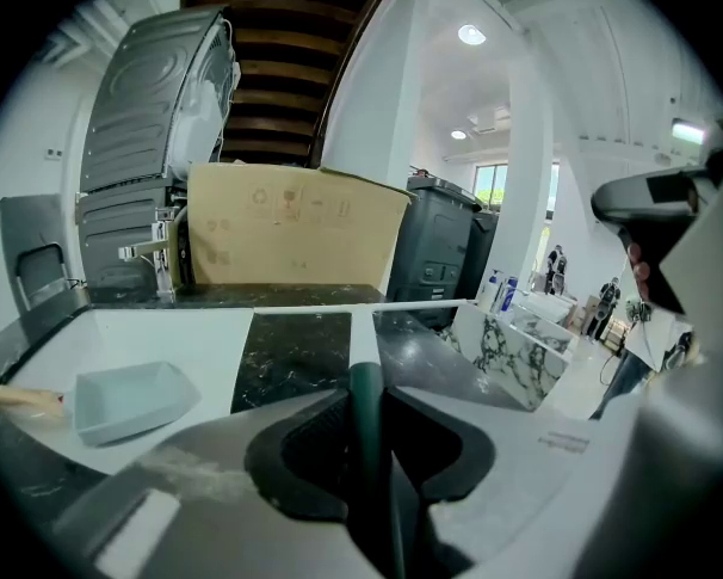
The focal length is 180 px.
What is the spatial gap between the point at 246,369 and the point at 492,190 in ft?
23.721

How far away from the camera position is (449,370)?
20.1 cm

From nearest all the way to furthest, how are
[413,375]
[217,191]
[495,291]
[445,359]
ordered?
[413,375] < [445,359] < [217,191] < [495,291]

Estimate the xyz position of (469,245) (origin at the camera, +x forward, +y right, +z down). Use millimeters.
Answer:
(1228, 813, -338)

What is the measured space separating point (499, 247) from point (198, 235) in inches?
54.18

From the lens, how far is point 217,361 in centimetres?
16.2

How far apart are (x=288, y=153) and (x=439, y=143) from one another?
18.713ft

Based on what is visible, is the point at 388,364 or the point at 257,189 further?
the point at 257,189

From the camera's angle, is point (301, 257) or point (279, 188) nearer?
point (279, 188)

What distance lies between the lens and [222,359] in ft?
0.541

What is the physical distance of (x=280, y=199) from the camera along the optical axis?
1.076 ft

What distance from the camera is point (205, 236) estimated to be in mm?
312

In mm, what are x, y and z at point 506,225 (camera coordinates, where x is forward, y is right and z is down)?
(895, 879, -399)

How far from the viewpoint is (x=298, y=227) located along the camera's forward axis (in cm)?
36.6

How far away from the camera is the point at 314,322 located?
0.892 ft

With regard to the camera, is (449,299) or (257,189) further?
(449,299)

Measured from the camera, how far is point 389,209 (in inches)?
16.31

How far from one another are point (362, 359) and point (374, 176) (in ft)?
2.569

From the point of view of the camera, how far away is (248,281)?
1.263ft

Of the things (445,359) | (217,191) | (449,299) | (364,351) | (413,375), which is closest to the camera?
(364,351)

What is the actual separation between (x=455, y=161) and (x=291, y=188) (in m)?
7.152

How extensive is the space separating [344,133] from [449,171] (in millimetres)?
5909

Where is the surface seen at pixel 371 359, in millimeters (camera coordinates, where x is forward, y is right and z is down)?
(118, 7, 48)
